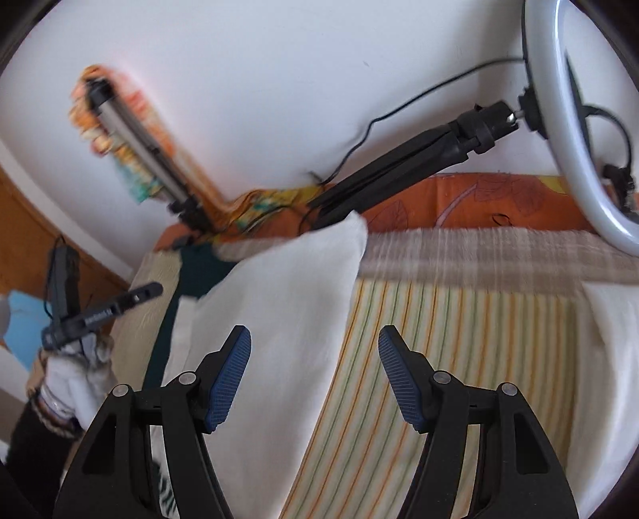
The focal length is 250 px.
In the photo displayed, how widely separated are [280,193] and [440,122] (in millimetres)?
209

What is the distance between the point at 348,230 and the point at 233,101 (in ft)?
0.593

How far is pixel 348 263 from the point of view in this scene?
0.182 meters

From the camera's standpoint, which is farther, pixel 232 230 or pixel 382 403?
pixel 232 230

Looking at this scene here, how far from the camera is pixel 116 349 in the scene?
0.343 m

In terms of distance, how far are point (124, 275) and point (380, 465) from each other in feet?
5.961

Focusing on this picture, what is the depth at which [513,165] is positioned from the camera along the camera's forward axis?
0.162m

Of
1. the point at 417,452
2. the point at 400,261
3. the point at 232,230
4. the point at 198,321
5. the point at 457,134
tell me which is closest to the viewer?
the point at 417,452

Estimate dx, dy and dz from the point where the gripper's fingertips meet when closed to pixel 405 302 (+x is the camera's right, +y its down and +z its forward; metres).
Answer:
(0.062, -0.010, 0.029)

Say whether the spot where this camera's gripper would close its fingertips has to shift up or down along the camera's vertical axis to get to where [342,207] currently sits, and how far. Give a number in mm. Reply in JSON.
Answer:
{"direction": "up", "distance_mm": 87}

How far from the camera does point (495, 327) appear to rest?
4.66 inches

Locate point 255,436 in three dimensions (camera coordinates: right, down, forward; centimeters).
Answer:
(-4.5, 13.1, 14.8)

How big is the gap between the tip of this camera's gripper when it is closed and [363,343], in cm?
4.6

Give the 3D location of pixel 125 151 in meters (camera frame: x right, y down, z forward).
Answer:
(-0.242, -0.145, 0.217)

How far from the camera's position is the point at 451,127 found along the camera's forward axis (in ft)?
0.431

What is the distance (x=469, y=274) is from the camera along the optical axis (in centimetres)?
14.6

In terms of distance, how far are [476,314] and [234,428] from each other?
7.84 inches

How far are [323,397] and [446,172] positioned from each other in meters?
0.226

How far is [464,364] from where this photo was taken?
11.8 centimetres

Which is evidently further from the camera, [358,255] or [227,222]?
[227,222]

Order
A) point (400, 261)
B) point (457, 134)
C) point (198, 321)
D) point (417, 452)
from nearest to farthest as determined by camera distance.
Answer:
point (417, 452) → point (457, 134) → point (400, 261) → point (198, 321)

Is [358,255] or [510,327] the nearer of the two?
[510,327]

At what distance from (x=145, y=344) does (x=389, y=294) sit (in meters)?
0.344

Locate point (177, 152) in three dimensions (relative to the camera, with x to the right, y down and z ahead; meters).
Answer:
(-0.172, -0.142, 0.250)

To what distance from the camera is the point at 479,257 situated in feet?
0.485

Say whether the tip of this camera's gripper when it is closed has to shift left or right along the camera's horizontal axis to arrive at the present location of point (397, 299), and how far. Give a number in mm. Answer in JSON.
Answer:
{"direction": "right", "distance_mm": 57}

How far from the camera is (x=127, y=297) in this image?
22.5cm
